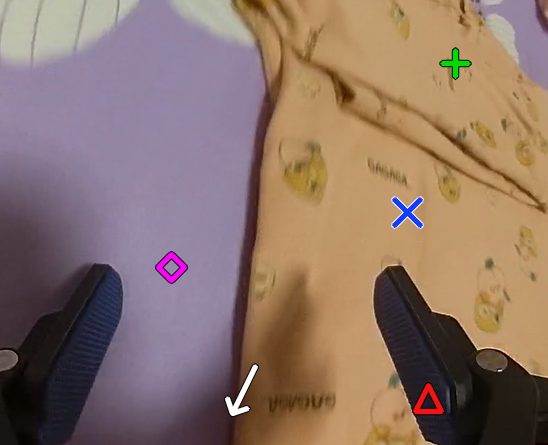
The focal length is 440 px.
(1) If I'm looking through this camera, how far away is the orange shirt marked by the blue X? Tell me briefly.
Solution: 20.9 cm from the camera.
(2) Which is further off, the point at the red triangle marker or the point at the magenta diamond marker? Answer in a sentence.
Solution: The point at the magenta diamond marker is more distant.
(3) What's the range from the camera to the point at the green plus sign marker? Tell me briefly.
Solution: About 30.7 cm from the camera.
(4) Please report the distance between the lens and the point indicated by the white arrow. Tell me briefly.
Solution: 12.9 cm from the camera.
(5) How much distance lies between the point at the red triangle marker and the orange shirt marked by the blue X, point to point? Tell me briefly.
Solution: Best guess: 13.6 cm.
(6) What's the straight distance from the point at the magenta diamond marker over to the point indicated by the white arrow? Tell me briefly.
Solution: approx 4.9 cm
